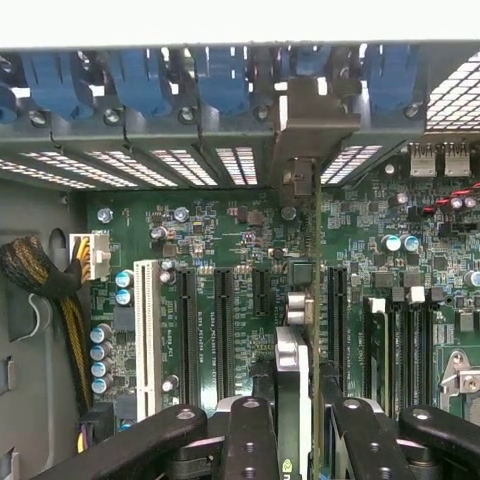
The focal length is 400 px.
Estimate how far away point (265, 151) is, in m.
0.128
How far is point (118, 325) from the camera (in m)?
0.210
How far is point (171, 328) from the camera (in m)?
0.215
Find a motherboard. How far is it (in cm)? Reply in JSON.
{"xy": [454, 310], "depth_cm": 21.7}
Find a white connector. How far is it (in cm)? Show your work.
Location: (145, 269)
Edge pixels: (135, 340), (160, 340)
Apparent size = 160 - 135 = 25 px
Actual size ≈ 1.3 cm
Depth = focal length * actual size / apparent size = 400 * 1.3 / 25 = 20.8 cm
